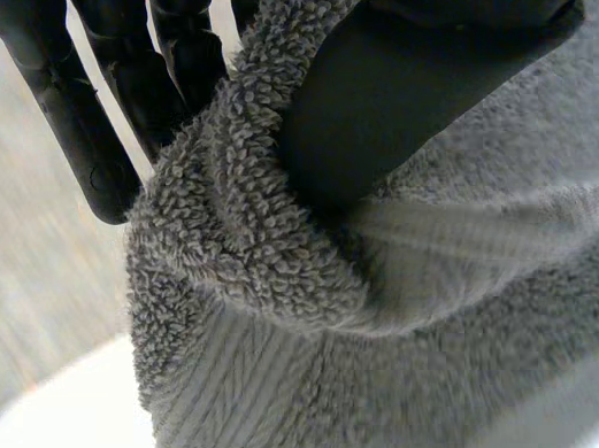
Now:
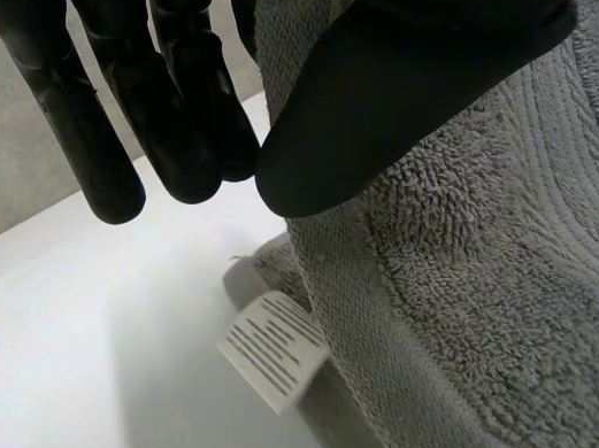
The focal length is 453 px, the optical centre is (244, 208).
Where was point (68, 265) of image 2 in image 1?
[74, 439]
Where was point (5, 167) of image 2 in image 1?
[43, 340]
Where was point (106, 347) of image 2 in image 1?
out of view
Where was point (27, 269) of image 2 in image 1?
[48, 437]
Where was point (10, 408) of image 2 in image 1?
out of view
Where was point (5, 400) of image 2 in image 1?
out of view
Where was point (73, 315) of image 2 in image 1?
out of view
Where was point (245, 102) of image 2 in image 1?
hidden
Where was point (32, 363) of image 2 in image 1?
out of view
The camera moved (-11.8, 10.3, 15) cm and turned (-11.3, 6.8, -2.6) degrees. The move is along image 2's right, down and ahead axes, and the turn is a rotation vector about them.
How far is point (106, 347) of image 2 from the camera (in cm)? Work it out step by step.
Match in image 1: out of view, so can't triangulate
Estimated depth ≈ 25.1 cm
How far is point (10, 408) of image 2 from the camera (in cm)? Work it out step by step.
Match in image 1: out of view, so can't triangulate
Estimated depth ≈ 24.4 cm
